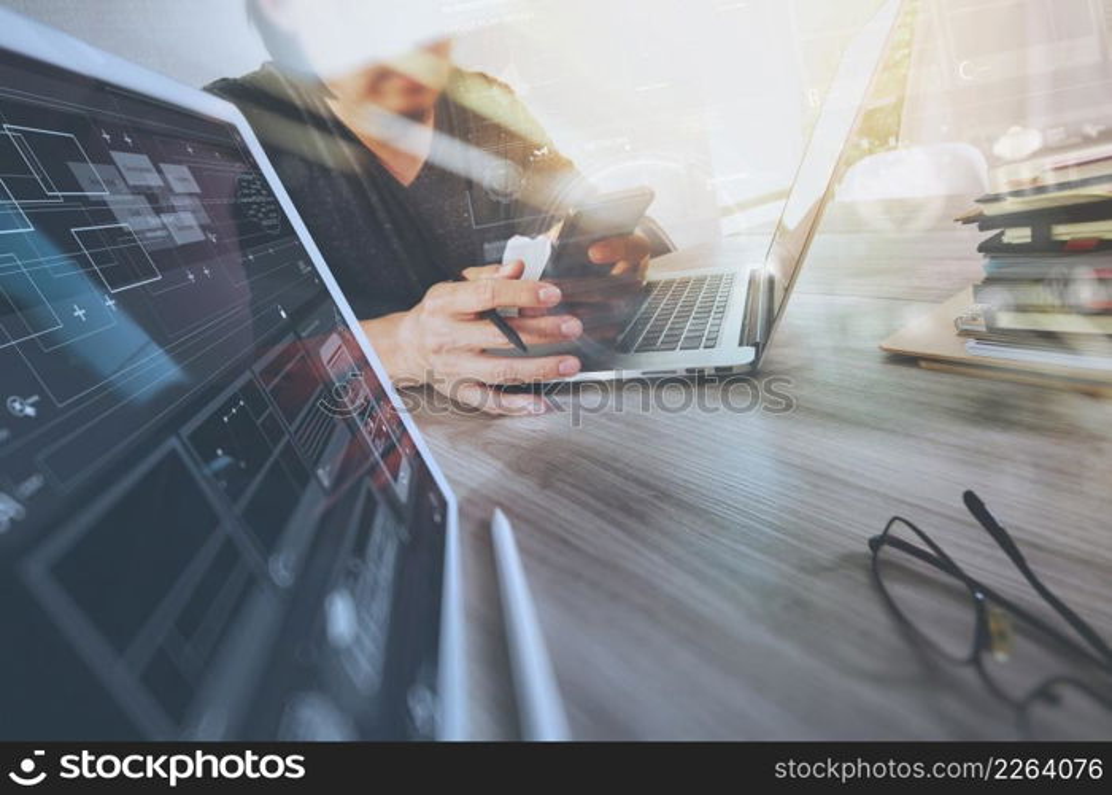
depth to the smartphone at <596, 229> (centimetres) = 65.3
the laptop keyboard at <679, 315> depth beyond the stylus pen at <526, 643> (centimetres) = 30.6
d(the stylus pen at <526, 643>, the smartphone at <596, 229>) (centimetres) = 44.1
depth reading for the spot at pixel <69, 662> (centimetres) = 18.5
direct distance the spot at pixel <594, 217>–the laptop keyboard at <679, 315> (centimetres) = 12.2
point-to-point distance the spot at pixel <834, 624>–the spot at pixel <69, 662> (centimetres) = 25.8
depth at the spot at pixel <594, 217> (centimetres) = 64.3
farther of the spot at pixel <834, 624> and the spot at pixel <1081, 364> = spot at pixel <1081, 364>
